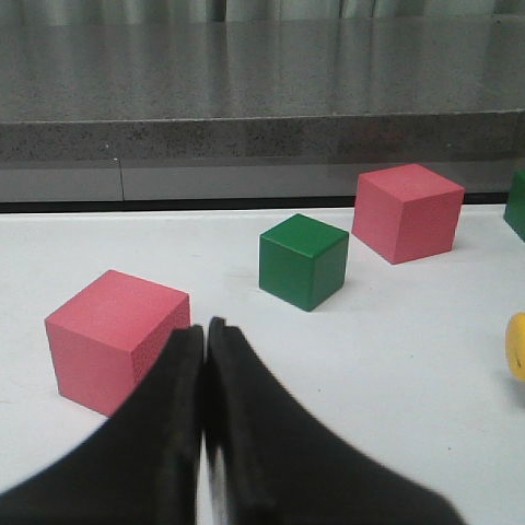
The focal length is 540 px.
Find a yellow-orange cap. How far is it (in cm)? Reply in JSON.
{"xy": [523, 345], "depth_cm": 29.7}
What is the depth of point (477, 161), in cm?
51.8
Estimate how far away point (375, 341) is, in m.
0.372
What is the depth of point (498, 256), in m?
0.458
